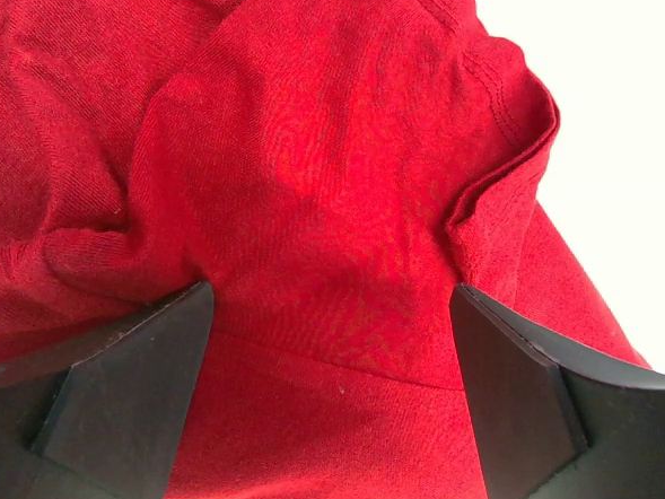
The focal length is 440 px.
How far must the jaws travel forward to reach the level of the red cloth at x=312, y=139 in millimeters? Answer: Approx. 24 millimetres.
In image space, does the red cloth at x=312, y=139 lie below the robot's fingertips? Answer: No.
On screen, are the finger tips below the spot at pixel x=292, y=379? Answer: No.
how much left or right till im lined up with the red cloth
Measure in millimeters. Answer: 4 millimetres left.
